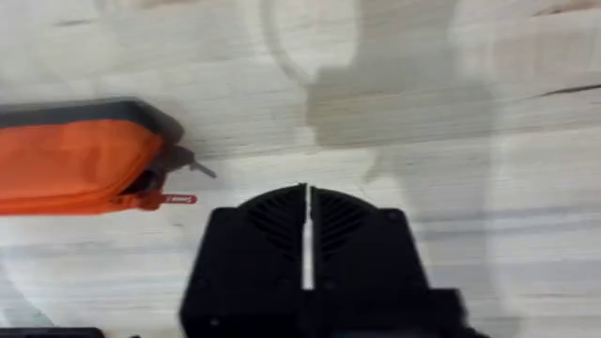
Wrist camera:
- Is the point at (x=575, y=52) more than 420 millimetres from where the picture was taken?
a) No b) Yes
- a) No
- Hey, which is nearer the camera, the point at (x=528, y=304) or the point at (x=515, y=209)?
a) the point at (x=515, y=209) b) the point at (x=528, y=304)
- a) the point at (x=515, y=209)
- For this image, is the camera closer to the point at (x=446, y=59) or not, when compared with the point at (x=520, y=206)?
a) Yes b) No
- a) Yes
- From the camera, how far is the point at (x=476, y=15)?
a) 170 millimetres b) 249 millimetres
- b) 249 millimetres
- Can you tell how far the point at (x=378, y=32) is from the camera?
a) 478 millimetres b) 874 millimetres c) 261 millimetres d) 143 millimetres
- c) 261 millimetres
